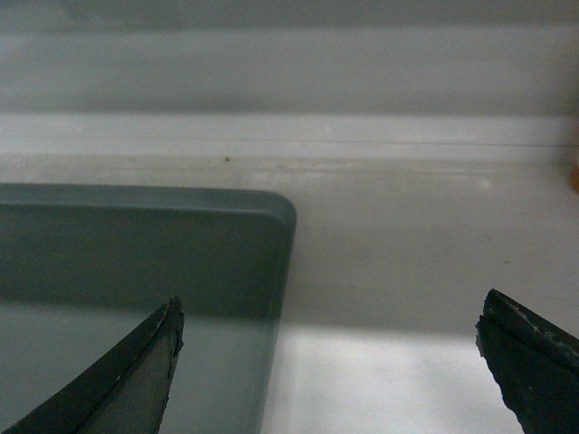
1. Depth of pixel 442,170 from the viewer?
38.0 centimeters
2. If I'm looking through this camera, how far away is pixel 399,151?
38.2 centimeters
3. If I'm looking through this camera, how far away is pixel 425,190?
35.4 centimeters
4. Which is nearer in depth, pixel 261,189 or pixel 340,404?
pixel 340,404
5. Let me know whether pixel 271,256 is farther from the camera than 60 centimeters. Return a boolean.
false
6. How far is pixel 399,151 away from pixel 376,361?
24.1 centimeters
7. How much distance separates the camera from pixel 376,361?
20.8 centimeters
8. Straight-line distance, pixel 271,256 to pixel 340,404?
12.0 centimeters
